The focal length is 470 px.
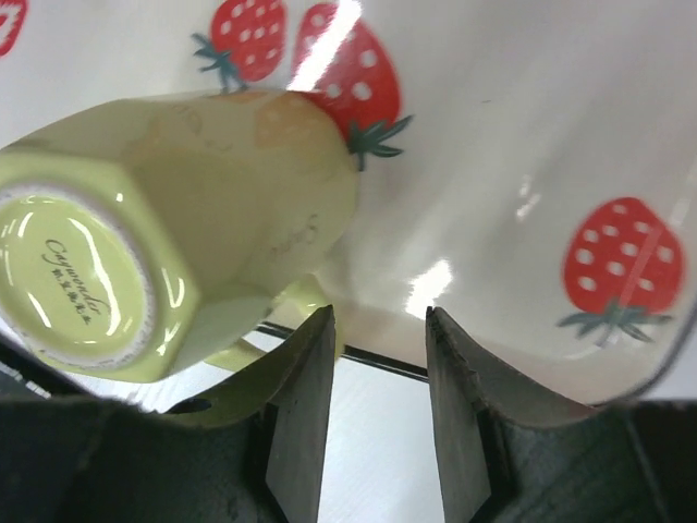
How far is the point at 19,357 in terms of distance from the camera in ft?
0.981

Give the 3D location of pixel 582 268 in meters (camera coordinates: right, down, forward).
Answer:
(0.098, 0.003, 0.189)

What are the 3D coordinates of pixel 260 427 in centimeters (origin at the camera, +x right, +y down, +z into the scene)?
(-1.2, 2.2, 6.3)

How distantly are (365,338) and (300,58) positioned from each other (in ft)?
0.415

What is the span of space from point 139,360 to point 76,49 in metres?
0.167

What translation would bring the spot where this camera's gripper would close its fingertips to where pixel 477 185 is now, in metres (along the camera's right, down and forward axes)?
(0.043, -0.048, 0.040)

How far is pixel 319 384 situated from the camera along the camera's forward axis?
0.112 m

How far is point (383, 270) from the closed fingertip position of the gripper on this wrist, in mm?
65

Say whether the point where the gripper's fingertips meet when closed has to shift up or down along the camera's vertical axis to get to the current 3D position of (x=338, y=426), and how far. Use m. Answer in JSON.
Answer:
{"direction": "down", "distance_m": 0.071}

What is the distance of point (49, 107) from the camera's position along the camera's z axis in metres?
0.229

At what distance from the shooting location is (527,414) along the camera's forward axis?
0.216 ft

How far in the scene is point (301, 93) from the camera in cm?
19.5

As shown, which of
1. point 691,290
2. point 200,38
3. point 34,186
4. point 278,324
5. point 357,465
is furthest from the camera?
point 357,465

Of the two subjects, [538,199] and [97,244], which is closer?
[97,244]

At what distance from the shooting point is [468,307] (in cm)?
20.8

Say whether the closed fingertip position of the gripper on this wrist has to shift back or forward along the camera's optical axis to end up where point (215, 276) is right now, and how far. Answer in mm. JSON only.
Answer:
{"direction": "back", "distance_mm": 34}

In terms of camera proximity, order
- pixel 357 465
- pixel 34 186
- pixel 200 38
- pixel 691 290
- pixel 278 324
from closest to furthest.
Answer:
pixel 34 186, pixel 691 290, pixel 200 38, pixel 278 324, pixel 357 465

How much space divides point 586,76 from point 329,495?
249mm

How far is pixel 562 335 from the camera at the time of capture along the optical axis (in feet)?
0.659

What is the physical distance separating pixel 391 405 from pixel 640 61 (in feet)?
0.603

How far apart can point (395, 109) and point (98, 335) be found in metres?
0.132

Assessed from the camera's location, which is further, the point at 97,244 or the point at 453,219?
the point at 453,219

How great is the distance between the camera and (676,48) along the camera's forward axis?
0.155 meters

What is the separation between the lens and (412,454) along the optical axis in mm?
246

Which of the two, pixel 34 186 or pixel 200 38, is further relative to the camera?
pixel 200 38

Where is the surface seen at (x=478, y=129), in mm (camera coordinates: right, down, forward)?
(51, -52, 182)

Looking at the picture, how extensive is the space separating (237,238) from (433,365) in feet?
0.200
